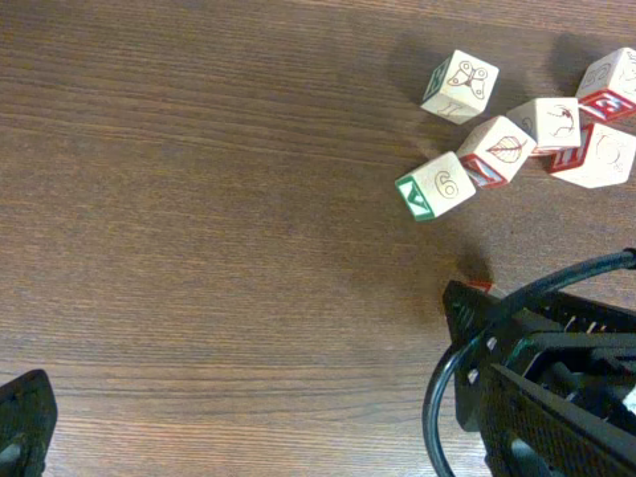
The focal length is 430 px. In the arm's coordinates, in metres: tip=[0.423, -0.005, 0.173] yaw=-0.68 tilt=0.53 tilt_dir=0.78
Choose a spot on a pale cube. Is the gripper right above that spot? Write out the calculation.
Pale cube: at (595, 164)
Going straight down, the gripper lands at: (248, 311)
Offset right in the image ≈ 0.215 m
Offset up in the image ≈ 0.094 m
Image right, in the arm's axes = (cos(yaw), sin(yaw)) = (cos(-0.68), sin(-0.68)) = (0.778, -0.629)
Image up, in the arm's axes = (-sin(yaw), cos(yaw)) = (0.629, 0.778)
Move = offset right * image right + offset up * image up = 0.215 * (0.778, -0.629) + 0.094 * (0.629, 0.778) = (0.226, -0.062) m
Target = tip + move = (0.423, -0.005) + (0.226, -0.062) = (0.649, -0.067) m
Distance to move = sqrt(0.226^2 + (-0.062)^2) = 0.234 m
Lined up (within 0.02 m)? 0.234 >= 0.02, so no
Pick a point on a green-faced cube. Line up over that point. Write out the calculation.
Green-faced cube: at (436, 187)
Going straight down, the gripper lands at: (248, 311)
Offset right in the image ≈ 0.111 m
Offset up in the image ≈ 0.077 m
Image right, in the arm's axes = (cos(yaw), sin(yaw)) = (cos(-0.68), sin(-0.68)) = (0.778, -0.629)
Image up, in the arm's axes = (-sin(yaw), cos(yaw)) = (0.629, 0.778)
Move = offset right * image right + offset up * image up = 0.111 * (0.778, -0.629) + 0.077 * (0.629, 0.778) = (0.135, -0.010) m
Target = tip + move = (0.423, -0.005) + (0.135, -0.010) = (0.558, -0.015) m
Distance to move = sqrt(0.135^2 + (-0.010)^2) = 0.135 m
Lined up before the move (within 0.02 m)? 0.135 >= 0.02, so no
